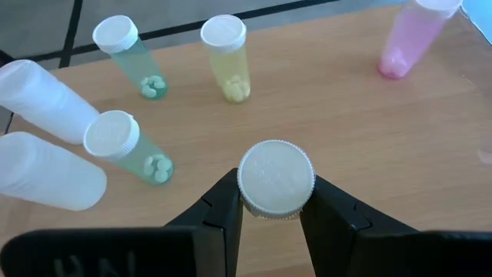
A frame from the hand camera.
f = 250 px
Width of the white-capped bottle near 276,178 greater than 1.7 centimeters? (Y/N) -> Y
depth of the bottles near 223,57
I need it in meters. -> Approx. 0.153 meters
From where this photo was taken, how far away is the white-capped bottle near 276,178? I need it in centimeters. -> Approx. 8.8 centimeters
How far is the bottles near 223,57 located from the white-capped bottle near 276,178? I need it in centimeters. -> Approx. 9.5 centimeters
